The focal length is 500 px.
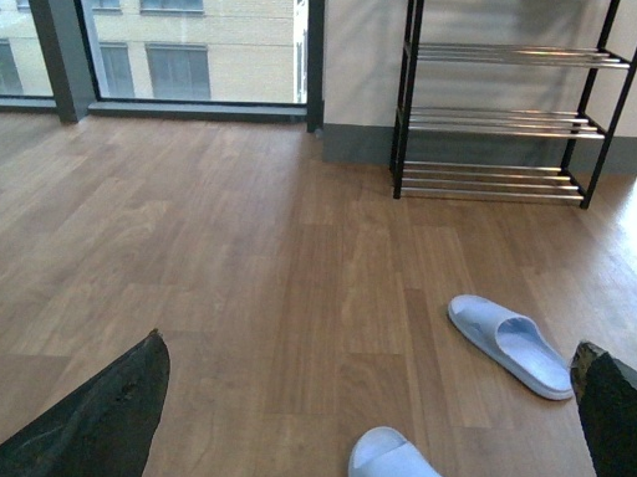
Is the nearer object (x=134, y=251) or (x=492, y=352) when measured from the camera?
(x=492, y=352)

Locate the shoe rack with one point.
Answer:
(503,55)

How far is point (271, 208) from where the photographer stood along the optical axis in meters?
1.232

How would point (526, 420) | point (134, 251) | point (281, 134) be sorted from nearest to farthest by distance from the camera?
1. point (526, 420)
2. point (134, 251)
3. point (281, 134)

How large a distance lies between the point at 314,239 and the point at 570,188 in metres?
0.727

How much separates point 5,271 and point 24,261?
42 mm

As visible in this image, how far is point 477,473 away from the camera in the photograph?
2.068 ft

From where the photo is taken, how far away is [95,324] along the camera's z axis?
86.1 cm

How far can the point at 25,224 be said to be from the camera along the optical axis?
115.8 cm

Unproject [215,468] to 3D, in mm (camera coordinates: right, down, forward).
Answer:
(-132, 297, 631)

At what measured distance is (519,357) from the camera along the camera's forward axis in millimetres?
775

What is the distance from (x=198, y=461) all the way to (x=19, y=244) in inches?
28.49

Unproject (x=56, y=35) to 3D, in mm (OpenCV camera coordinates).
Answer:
(-898, -698, 1707)

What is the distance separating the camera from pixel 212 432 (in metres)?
0.676

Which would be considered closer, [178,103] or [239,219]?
[239,219]

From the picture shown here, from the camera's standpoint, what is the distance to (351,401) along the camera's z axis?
2.376ft

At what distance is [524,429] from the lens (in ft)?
2.259

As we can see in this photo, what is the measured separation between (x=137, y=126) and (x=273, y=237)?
91.8 cm
